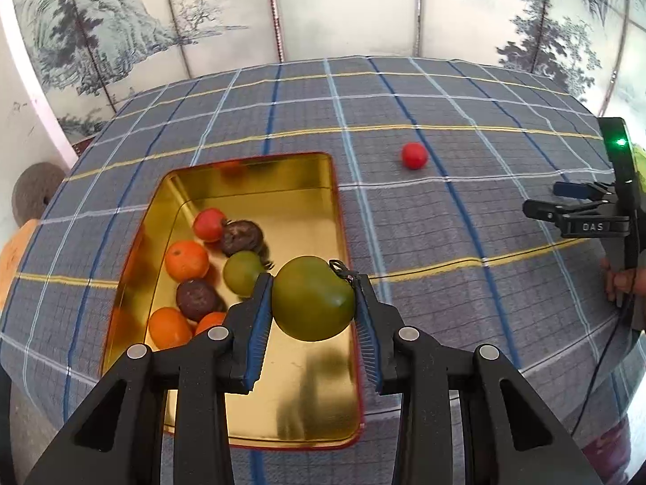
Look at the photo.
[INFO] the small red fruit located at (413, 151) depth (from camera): 0.286 m
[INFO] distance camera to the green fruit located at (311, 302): 0.100 m
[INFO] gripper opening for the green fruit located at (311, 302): 0.036 m
